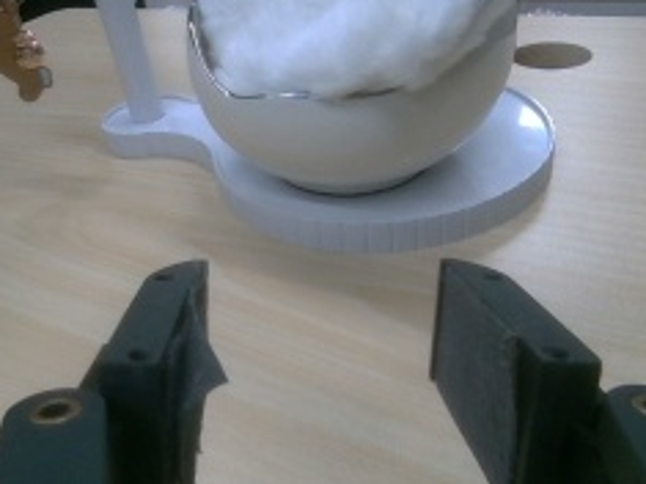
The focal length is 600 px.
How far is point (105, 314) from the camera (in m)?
0.24
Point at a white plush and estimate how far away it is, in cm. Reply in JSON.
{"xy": [336, 12], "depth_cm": 20.6}
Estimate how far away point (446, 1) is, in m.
0.17
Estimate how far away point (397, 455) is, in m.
0.17
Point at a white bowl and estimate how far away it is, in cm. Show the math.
Position in the image: (353, 144)
Edge pixels: (203, 102), (497, 97)
Size in pixels = √((497 − 203)² + (102 − 97)²) = 294 px
Physical size ≈ 11.4 cm
Distance from the camera = focal length × physical size / size in pixels = 600 × 11.4 / 294 = 23.3 cm
